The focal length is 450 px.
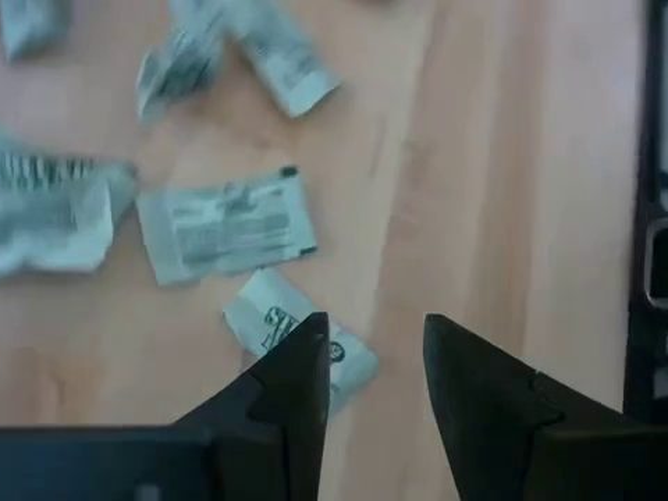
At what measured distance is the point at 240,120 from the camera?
6.91 inches

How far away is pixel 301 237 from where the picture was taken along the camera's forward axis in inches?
6.87

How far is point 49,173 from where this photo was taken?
0.470 feet

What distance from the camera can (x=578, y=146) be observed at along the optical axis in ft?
0.774

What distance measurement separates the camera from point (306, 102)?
180 millimetres

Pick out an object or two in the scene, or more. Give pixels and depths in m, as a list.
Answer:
- packet [270,308]: 0.167 m

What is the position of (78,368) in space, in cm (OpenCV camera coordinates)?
(-8.2, 3.8, 14.4)

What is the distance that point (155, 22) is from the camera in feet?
0.559

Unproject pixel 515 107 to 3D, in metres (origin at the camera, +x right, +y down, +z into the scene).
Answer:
(0.091, -0.072, 0.225)

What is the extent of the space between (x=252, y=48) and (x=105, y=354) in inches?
4.95

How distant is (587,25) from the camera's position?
25.5 centimetres

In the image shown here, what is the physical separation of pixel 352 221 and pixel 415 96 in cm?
6.9

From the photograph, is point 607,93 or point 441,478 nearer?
point 441,478

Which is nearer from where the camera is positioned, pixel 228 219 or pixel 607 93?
pixel 228 219

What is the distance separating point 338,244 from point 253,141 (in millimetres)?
52

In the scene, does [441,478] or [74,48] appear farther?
[441,478]

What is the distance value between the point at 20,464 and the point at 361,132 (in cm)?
17.5

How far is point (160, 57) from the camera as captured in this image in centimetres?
16.7
